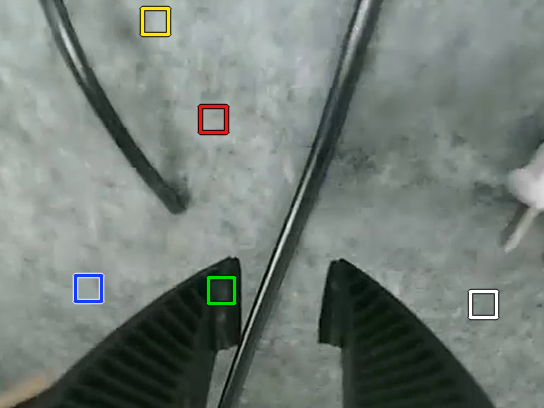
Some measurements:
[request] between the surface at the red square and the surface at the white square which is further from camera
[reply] the surface at the white square
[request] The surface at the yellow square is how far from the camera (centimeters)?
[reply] 12.9 centimeters
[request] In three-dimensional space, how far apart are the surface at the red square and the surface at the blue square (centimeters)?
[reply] 7.0 centimeters
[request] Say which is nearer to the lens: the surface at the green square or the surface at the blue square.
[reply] the surface at the green square
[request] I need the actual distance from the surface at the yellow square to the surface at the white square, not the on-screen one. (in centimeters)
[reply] 12.1 centimeters
